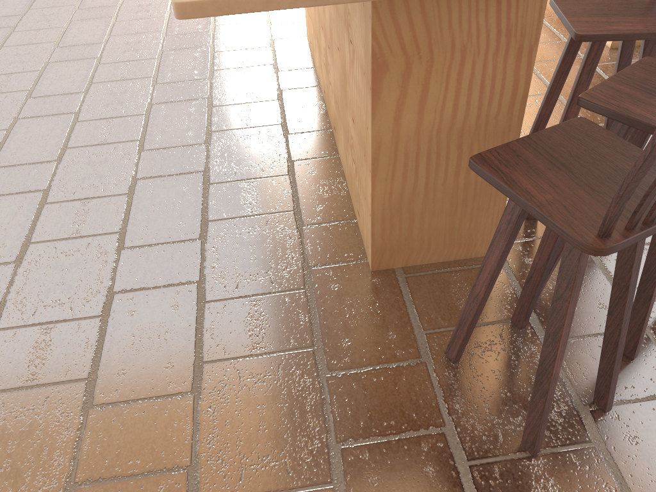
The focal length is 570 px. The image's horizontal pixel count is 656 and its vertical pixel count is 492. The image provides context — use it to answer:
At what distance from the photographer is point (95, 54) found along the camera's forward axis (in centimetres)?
419

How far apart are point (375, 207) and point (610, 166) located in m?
0.92

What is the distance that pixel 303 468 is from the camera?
5.75ft

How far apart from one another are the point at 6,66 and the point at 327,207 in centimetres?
293

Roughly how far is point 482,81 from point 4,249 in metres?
2.19

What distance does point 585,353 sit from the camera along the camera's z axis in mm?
2015

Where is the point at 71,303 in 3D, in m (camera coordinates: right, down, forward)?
(-1.05, 0.23, 2.32)

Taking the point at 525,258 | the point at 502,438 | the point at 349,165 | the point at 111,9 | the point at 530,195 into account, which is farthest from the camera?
the point at 111,9

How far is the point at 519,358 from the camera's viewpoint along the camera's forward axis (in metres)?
2.01

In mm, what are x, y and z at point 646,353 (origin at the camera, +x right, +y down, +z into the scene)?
(1121, 378, 2003)

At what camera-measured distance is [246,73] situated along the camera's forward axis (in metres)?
3.81

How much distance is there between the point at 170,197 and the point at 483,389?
1750 millimetres

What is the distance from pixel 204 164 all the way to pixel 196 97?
0.79 meters

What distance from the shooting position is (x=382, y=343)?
209cm

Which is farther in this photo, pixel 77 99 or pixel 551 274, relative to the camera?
pixel 77 99

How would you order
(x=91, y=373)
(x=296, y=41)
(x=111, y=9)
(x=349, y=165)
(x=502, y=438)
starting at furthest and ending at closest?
1. (x=111, y=9)
2. (x=296, y=41)
3. (x=349, y=165)
4. (x=91, y=373)
5. (x=502, y=438)

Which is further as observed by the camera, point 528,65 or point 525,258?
point 525,258

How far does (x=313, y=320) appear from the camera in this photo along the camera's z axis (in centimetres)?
219

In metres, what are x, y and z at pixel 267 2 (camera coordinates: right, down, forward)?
(-0.13, -0.54, 1.27)

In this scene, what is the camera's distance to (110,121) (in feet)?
11.3

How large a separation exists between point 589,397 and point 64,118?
127 inches

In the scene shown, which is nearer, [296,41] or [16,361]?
[16,361]

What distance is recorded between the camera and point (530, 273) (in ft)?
6.23
